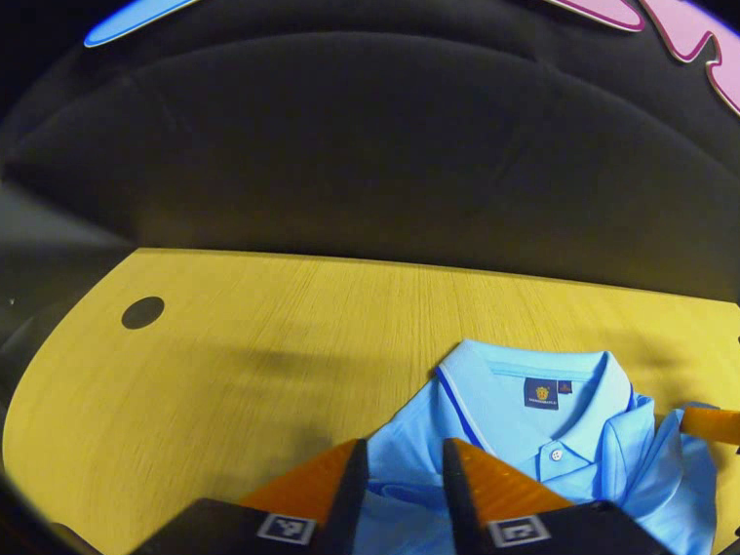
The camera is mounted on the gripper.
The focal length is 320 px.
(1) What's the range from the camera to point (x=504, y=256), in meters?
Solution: 0.307 meters
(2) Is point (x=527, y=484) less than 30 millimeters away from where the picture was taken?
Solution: no
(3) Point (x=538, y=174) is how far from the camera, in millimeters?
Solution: 221 millimeters
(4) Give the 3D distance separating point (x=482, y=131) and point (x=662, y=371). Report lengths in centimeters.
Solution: 31.0 centimeters
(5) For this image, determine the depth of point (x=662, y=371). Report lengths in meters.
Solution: 0.194 meters
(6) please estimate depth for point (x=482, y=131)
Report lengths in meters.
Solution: 0.202 meters
